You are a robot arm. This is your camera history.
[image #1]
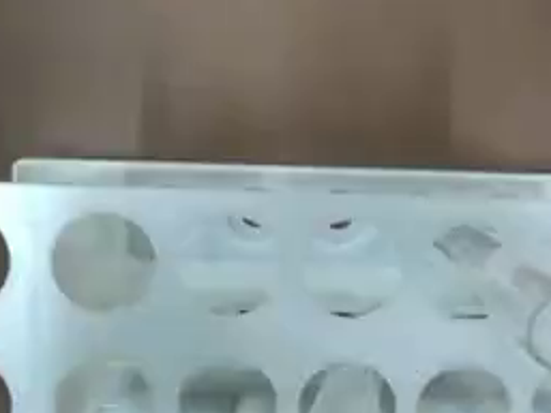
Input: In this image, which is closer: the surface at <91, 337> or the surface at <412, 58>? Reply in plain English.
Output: Of the surface at <91, 337> and the surface at <412, 58>, the lower depth value goes to the surface at <91, 337>.
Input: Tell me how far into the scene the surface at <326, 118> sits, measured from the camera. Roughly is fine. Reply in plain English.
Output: Looking through the camera, the surface at <326, 118> is about 28 centimeters away.
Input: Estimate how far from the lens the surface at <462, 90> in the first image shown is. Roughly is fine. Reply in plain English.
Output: The range from the camera to the surface at <462, 90> in the first image shown is 28 centimeters.
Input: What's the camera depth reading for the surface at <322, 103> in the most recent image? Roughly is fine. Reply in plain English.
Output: The picture puts the surface at <322, 103> in the most recent image at a depth of 28 centimeters.
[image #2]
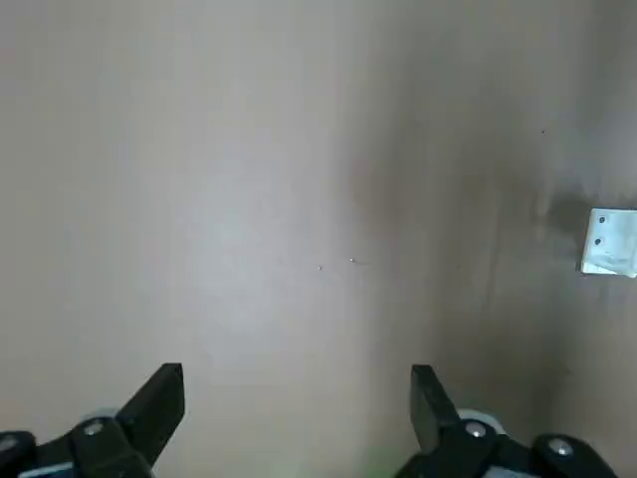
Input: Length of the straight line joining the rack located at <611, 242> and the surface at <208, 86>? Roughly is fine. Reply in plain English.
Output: The distance separating the rack located at <611, 242> and the surface at <208, 86> is roughly 63 centimeters.
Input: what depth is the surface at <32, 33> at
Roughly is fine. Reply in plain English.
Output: The surface at <32, 33> appears at a camera distance of 52 centimeters.
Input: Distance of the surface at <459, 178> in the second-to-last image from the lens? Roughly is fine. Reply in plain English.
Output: Seen from the camera, the surface at <459, 178> in the second-to-last image lies at a depth of 28 centimeters.
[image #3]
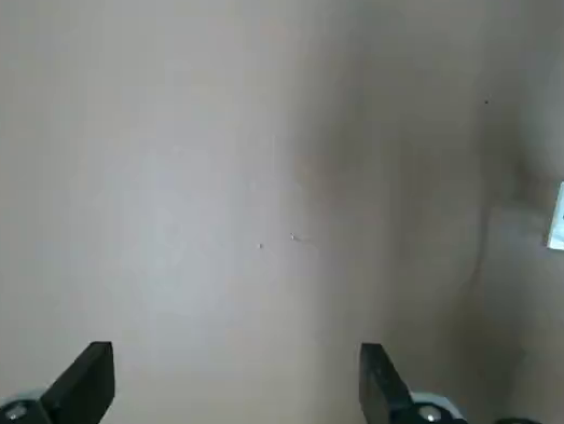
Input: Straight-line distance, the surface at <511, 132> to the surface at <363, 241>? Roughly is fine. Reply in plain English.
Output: The straight-line distance between the surface at <511, 132> and the surface at <363, 241> is 26 centimeters.
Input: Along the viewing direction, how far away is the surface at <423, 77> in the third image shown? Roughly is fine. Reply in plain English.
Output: The surface at <423, 77> in the third image shown appears at a camera distance of 59 centimeters.
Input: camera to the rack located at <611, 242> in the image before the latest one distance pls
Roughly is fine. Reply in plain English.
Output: From where the picture was taken, the rack located at <611, 242> in the image before the latest one is about 57 centimeters away.
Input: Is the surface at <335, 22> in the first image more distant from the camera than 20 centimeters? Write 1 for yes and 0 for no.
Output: 1
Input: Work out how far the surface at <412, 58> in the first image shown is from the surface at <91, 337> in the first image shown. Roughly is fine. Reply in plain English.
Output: The distance separating the surface at <412, 58> in the first image shown and the surface at <91, 337> in the first image shown is roughly 15 centimeters.
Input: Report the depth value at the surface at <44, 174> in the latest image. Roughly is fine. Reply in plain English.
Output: Relative to the camera, the surface at <44, 174> in the latest image sits at a depth of 58 centimeters.
